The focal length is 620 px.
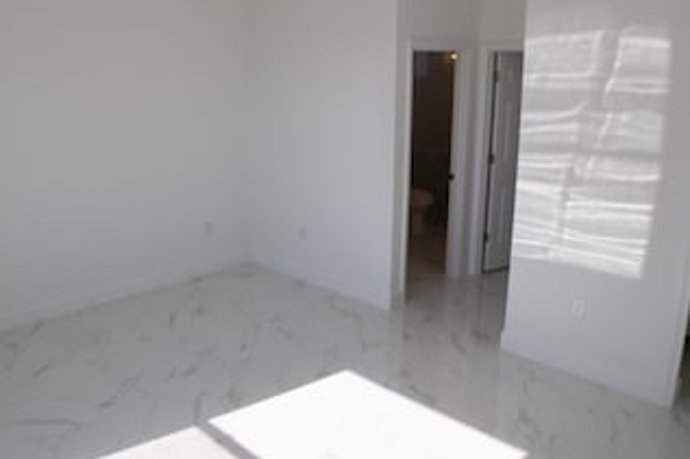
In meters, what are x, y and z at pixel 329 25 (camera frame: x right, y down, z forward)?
(-0.15, -1.63, 4.84)

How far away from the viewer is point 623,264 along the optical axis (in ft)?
12.6

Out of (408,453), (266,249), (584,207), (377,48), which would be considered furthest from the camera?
(266,249)

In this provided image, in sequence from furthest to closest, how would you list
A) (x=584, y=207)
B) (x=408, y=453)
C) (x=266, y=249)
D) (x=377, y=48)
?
(x=266, y=249) > (x=377, y=48) > (x=584, y=207) > (x=408, y=453)

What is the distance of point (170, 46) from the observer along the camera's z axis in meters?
4.89

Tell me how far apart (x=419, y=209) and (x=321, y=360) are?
319cm

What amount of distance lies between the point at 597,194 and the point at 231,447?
2518 mm

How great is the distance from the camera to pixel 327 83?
498 centimetres

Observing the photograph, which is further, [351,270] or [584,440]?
[351,270]

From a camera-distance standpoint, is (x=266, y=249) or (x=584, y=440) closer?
(x=584, y=440)

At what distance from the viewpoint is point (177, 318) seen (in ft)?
15.2

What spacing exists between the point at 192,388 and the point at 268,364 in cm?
56

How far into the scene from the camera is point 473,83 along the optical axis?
5378mm

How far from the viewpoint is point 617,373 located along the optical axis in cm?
395

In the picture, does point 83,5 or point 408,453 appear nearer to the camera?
point 408,453

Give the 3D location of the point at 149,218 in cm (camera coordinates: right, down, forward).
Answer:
(-168, -10, 505)

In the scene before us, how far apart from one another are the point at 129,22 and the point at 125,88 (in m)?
0.51

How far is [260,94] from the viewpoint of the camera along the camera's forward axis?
5491 millimetres

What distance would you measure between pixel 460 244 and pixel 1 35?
4.10 m

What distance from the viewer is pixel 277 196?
5602 millimetres

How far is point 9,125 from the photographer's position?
4.04 m

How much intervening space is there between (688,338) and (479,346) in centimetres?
139

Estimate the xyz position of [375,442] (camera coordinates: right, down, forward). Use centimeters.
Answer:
(13, 109, 328)
